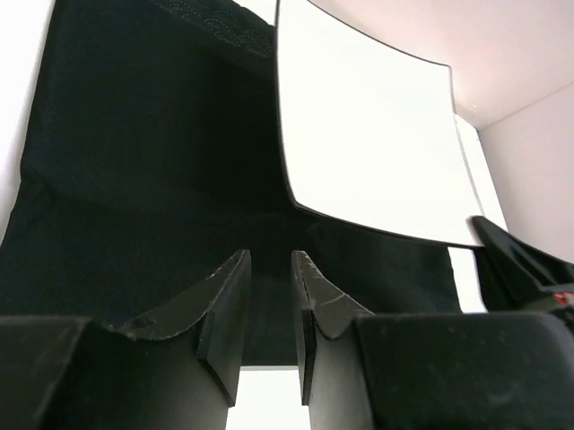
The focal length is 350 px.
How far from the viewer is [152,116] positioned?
0.880ft

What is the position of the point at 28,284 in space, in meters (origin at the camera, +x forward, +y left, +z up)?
(0.188, 0.142, -0.035)

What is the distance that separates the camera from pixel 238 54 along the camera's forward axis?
1.136ft

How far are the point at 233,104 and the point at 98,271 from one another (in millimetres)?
191

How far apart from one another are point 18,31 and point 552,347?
1.071ft

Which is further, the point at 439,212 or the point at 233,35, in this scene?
the point at 233,35

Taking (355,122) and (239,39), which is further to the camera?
(239,39)

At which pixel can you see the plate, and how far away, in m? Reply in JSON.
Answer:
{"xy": [368, 134], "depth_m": 0.285}

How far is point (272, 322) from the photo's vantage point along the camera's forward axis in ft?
0.91

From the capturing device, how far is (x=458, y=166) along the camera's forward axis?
328mm

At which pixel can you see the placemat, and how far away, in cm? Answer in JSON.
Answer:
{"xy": [135, 179], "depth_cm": 24.5}

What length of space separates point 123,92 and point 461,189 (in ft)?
0.96

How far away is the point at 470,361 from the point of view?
3.1 centimetres

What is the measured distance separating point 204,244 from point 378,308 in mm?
193

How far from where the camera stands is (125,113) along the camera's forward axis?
25.5 cm

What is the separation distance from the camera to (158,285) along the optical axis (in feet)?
0.77

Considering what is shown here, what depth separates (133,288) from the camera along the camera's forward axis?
0.22 meters

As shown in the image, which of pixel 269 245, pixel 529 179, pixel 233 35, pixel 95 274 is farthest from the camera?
pixel 529 179

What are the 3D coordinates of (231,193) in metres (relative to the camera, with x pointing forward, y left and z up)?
(0.294, 0.048, 0.022)
